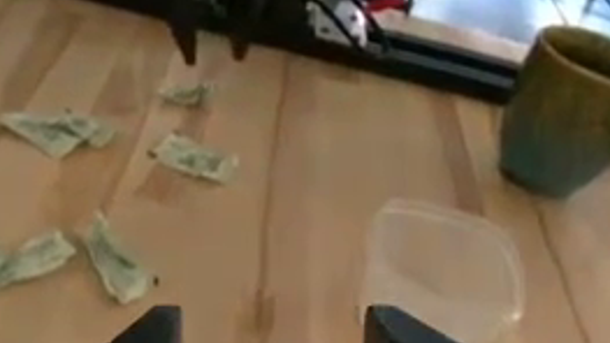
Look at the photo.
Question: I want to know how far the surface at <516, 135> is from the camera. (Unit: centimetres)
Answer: About 61.8 centimetres

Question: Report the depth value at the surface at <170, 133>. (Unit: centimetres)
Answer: About 55.7 centimetres

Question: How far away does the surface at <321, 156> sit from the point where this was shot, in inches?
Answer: About 23.2 inches

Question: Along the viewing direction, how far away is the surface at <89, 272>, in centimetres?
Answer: About 41.4 centimetres

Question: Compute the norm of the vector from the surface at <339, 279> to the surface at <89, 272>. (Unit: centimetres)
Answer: About 15.5 centimetres

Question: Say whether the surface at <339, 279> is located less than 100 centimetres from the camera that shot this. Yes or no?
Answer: Yes

